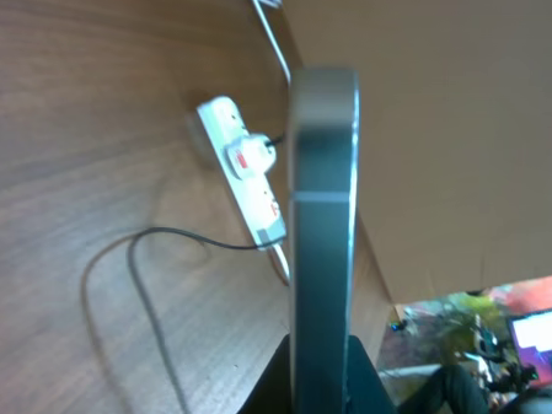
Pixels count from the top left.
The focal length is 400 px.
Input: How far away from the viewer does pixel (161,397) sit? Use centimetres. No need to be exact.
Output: 36 cm.
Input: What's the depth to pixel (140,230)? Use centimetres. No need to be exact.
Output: 39 cm.
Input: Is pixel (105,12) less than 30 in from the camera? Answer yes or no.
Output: Yes.
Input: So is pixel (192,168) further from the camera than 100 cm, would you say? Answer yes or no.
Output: No.
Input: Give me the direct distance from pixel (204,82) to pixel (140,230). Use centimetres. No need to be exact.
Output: 24 cm.
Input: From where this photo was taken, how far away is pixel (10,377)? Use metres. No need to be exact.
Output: 0.28 m.
